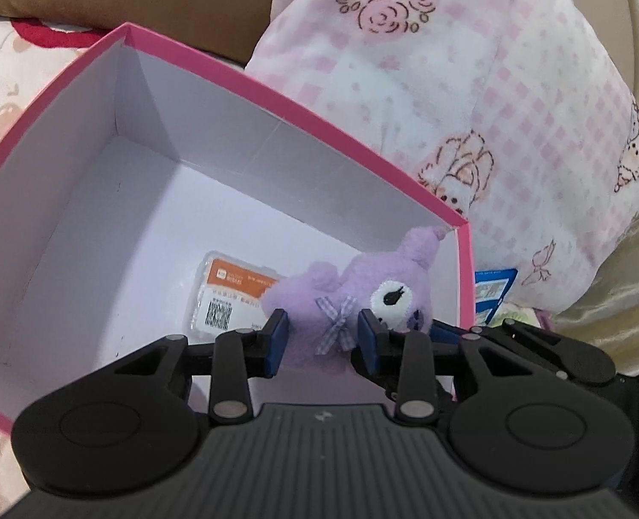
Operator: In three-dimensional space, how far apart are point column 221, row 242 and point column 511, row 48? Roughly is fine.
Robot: 306 millimeters
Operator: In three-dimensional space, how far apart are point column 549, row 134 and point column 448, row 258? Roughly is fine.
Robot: 192 millimeters
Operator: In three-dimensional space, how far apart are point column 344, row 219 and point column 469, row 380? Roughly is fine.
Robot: 200 millimeters
